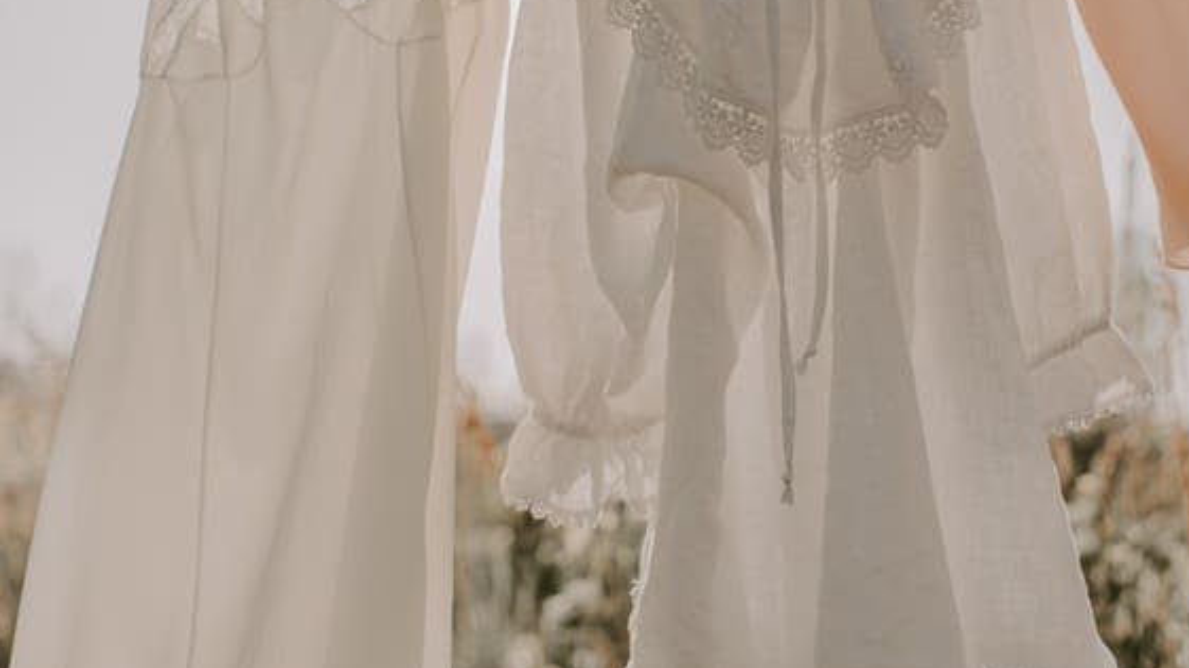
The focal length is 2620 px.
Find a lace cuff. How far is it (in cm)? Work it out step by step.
Location: (581, 471)
Opposite edges: (501, 473), (658, 467)
Size in pixels = sqrt((658 - 501)^2 + (473 - 467)^2) = 157 px
True size: about 11.0 cm
Distance from the camera = focal length * true size / size in pixels = 2620 * 11.0 / 157 = 183.6 cm
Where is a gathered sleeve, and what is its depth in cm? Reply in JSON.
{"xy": [581, 251], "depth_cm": 186.2}
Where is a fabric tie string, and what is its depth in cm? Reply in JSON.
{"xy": [819, 160], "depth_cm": 175.1}
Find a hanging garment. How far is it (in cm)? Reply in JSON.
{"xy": [814, 259], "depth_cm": 176.4}
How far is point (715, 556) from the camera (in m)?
1.730
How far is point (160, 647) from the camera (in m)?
1.800
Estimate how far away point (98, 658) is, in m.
1.797
